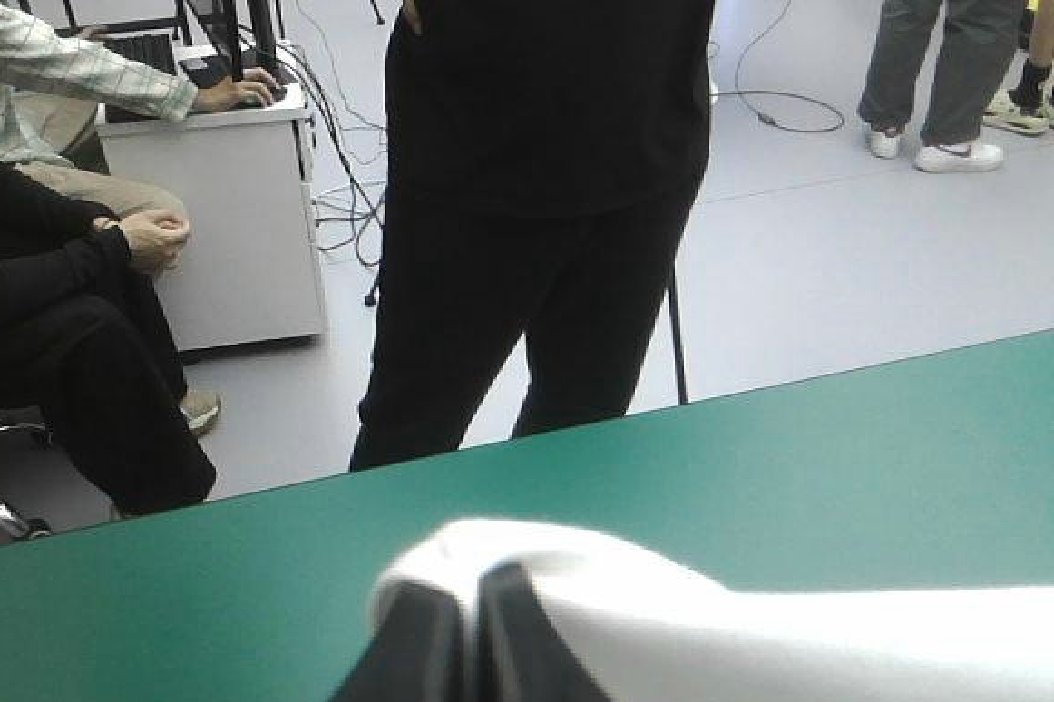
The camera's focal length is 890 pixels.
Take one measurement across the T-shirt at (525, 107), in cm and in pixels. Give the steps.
True span ~ 33.5 cm
Edge pixels: (387, 107), (708, 107)
Span in the image = 708 - 387 = 321 px
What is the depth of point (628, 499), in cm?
69.7
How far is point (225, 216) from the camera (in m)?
2.029
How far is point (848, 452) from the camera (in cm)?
72.3
